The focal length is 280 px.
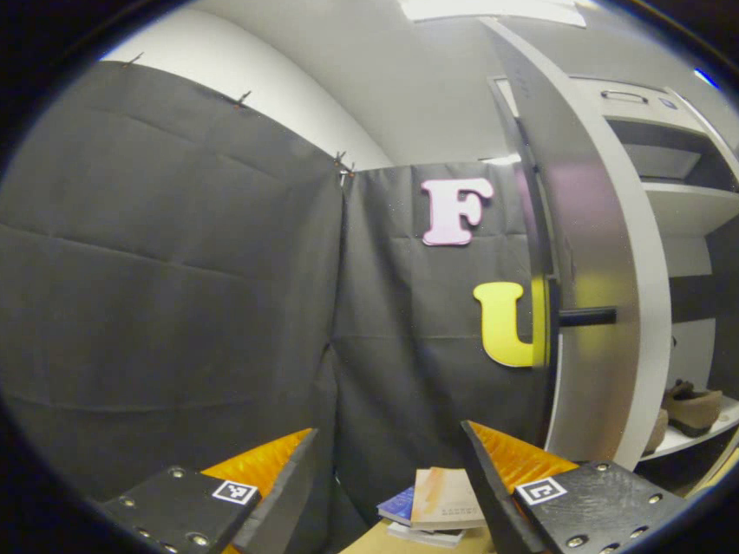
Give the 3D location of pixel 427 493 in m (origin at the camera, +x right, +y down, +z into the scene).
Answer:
(0.143, 0.651, 0.508)

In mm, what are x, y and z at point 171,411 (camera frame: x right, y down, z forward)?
(-482, 349, 459)

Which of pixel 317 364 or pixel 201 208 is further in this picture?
pixel 317 364

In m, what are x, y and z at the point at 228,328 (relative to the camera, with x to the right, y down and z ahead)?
(-0.386, 0.152, 0.675)

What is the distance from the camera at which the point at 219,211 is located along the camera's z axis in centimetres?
69.6

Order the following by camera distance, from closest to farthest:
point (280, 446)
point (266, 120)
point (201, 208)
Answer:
point (280, 446) → point (201, 208) → point (266, 120)

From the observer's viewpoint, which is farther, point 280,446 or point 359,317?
point 359,317

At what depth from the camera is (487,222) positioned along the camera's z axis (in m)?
0.98

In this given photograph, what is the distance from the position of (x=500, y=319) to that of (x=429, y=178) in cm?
72.6

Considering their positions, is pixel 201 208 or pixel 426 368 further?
pixel 426 368

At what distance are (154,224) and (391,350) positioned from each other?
877 millimetres

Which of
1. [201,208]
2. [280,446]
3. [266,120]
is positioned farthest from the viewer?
[266,120]

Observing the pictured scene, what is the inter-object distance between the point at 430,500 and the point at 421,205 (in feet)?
3.79

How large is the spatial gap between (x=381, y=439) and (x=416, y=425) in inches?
6.46

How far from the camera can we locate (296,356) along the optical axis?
852 millimetres

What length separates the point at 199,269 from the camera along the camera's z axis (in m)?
0.62

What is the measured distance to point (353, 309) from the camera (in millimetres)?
1054

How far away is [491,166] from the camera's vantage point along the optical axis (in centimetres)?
104.2

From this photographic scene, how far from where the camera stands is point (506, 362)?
0.78 meters

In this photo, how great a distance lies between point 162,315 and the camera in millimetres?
514

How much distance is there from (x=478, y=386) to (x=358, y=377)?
0.44 metres

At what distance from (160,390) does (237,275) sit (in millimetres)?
419

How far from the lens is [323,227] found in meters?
1.09
